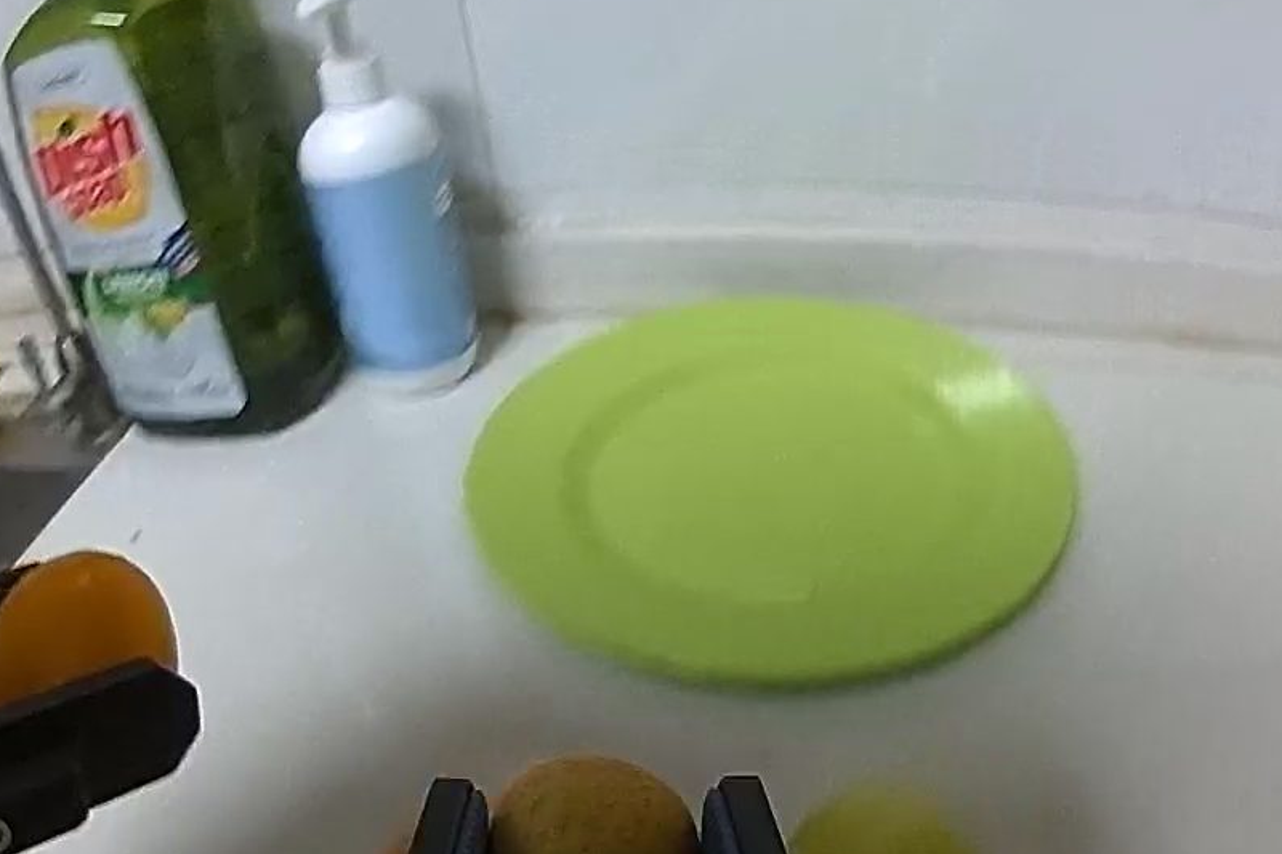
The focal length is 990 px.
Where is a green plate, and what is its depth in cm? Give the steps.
Pixel: (742, 489)
Opposite edges: (465, 492), (1076, 492)
Size in the image = 1076 − 465 = 611 px
True size ≈ 21.8 cm
Distance from the camera = focal length × true size ÷ size in the image = 990 × 21.8 ÷ 611 = 35.3 cm
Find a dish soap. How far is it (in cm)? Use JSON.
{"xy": [156, 128], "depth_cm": 34.2}
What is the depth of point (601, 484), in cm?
37.2
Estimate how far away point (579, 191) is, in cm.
46.1
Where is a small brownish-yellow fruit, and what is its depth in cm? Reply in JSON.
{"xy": [592, 843], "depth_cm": 11.4}
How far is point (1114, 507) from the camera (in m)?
0.335
